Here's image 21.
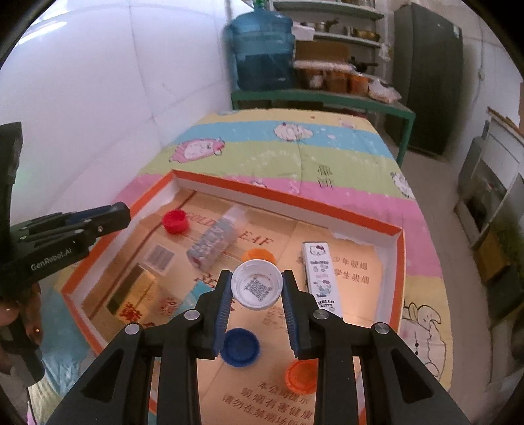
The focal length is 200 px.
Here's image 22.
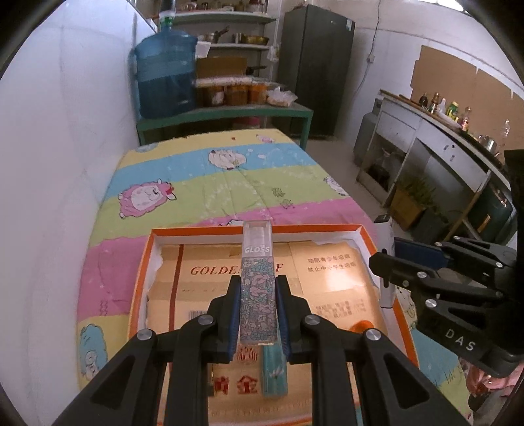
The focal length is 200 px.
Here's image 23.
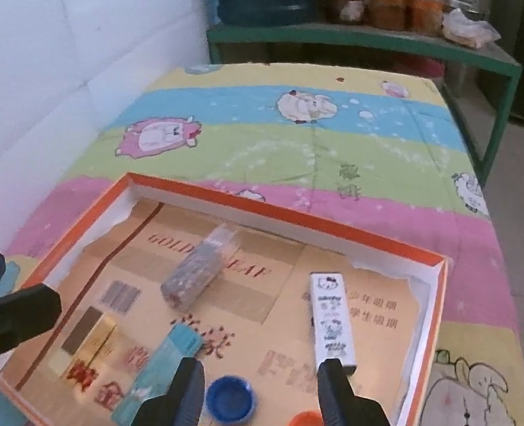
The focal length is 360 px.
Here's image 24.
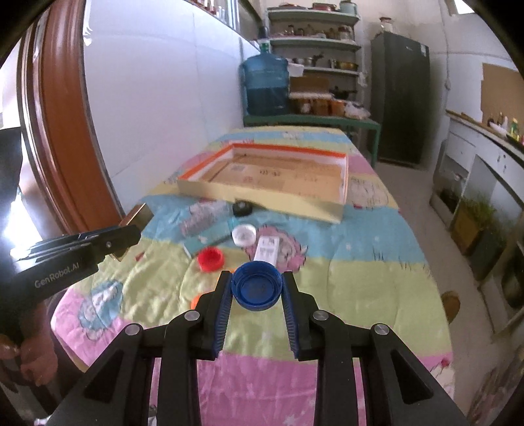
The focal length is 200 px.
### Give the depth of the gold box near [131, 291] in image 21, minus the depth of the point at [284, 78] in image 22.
-139.8 centimetres

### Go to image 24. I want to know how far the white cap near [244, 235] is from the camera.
about 26.5 centimetres

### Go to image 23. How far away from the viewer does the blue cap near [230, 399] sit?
about 19.7 centimetres

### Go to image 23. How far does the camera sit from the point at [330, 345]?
about 21.6 centimetres

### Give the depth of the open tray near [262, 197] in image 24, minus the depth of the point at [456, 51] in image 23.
-44.0 centimetres

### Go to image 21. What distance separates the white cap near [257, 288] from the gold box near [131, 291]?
about 12.5 centimetres

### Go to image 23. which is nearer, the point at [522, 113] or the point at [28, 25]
the point at [28, 25]

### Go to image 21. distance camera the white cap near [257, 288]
about 11.9 centimetres

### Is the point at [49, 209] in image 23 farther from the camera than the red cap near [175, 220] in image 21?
yes

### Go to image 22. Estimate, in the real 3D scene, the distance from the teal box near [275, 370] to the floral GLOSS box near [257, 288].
about 11.0 centimetres

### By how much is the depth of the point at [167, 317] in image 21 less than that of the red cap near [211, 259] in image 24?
8.1 centimetres

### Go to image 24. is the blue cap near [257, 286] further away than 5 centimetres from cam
yes

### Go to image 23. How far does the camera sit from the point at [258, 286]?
about 26.9 centimetres

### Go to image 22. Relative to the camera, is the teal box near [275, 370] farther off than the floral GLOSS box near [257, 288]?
yes

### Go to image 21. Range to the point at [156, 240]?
about 20.9 centimetres

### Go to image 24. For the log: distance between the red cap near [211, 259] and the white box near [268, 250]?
about 6.8 centimetres

